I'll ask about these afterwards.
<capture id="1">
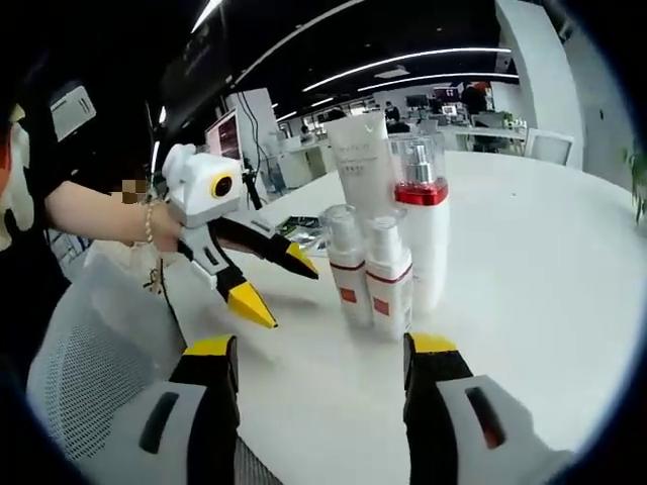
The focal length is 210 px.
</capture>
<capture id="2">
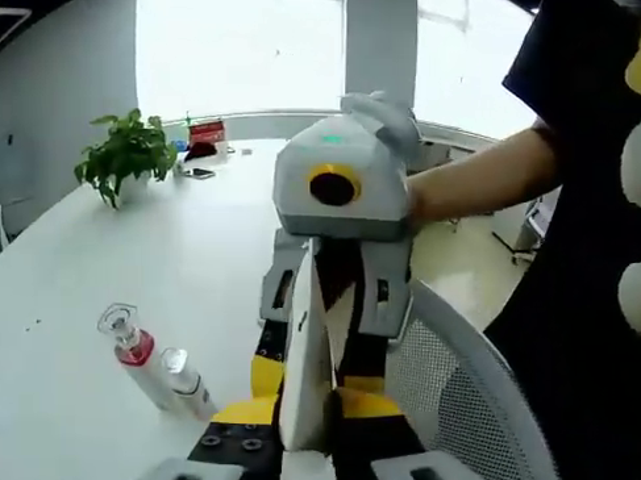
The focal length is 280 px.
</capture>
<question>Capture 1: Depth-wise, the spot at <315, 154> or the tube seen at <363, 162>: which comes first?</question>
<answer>Going with the tube seen at <363, 162>.</answer>
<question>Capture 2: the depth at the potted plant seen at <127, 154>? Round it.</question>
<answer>Maybe 72cm.</answer>
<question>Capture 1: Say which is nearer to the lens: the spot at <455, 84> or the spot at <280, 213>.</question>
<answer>Closer: the spot at <280, 213></answer>
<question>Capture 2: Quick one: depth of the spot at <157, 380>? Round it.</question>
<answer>It's roughly 22cm from the lens.</answer>
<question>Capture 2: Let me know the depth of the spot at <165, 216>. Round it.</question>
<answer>About 75cm.</answer>
